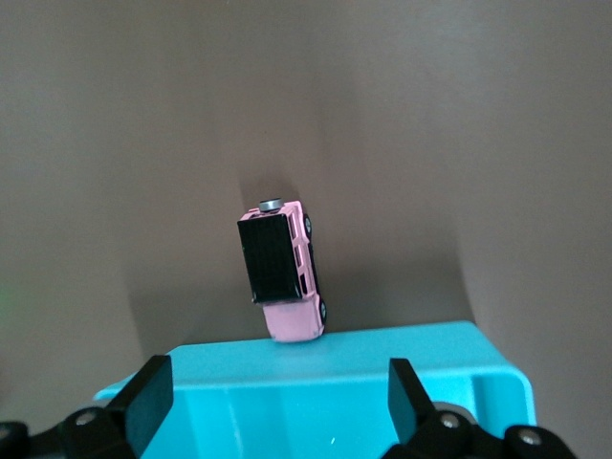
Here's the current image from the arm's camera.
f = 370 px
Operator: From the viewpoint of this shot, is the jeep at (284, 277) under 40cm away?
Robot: Yes.
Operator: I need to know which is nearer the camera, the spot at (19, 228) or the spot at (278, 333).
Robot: The spot at (278, 333).
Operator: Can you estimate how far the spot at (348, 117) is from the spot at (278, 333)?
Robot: 19.5cm.
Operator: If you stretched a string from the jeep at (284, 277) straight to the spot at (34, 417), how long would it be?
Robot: 39.3cm.
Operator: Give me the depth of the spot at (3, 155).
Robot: 39.8cm.
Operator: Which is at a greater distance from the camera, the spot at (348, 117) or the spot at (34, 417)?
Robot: The spot at (34, 417).
